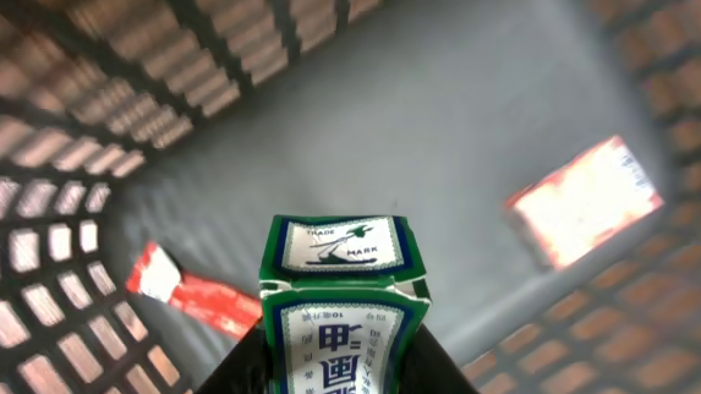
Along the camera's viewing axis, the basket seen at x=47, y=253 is 21.3 cm out.
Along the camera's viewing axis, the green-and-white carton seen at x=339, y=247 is 7.8 cm out.
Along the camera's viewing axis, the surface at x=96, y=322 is 22.4 cm out.
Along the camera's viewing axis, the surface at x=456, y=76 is 26.9 cm out.
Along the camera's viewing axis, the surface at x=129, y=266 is 26.1 cm out.
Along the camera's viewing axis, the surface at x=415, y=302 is 7.1 cm out.
